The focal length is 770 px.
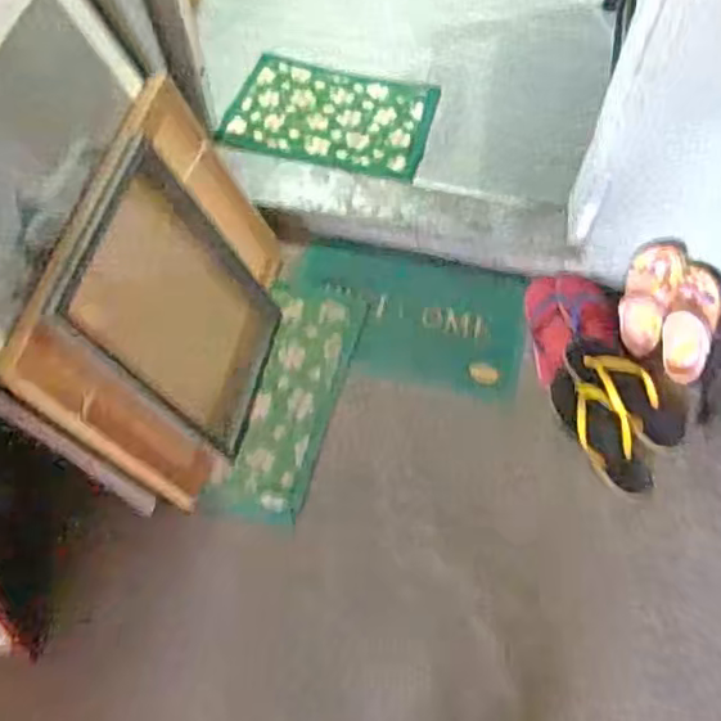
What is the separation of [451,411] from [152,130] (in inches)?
31.46

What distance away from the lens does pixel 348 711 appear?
1.399 meters

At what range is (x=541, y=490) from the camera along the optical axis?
151.2 cm

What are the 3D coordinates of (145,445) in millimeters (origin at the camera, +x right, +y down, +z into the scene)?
(-372, 144, 1382)

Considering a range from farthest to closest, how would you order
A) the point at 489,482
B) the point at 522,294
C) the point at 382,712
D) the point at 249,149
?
the point at 249,149 → the point at 522,294 → the point at 489,482 → the point at 382,712

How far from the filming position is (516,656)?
55.38 inches

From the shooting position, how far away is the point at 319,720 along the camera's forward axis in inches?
55.07

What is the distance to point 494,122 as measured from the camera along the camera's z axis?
76.90 inches

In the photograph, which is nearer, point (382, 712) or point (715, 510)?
point (382, 712)

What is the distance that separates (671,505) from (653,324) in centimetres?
36.5

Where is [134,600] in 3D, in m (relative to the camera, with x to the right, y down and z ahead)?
(-0.406, 0.429, 1.455)

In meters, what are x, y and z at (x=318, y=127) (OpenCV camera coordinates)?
(-0.111, -0.611, 1.994)

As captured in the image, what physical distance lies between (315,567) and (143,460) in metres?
0.379

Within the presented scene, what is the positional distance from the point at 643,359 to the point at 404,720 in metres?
0.835

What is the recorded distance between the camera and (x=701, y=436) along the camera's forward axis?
1.568m

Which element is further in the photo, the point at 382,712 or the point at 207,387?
the point at 207,387

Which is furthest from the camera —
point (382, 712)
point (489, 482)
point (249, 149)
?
point (249, 149)

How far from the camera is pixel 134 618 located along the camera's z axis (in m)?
1.447

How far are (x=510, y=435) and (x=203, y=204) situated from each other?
0.754 metres

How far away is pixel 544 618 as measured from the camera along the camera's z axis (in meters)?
1.428

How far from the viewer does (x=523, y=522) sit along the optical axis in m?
1.490

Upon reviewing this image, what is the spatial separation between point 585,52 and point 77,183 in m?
1.487

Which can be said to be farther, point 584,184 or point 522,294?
point 522,294
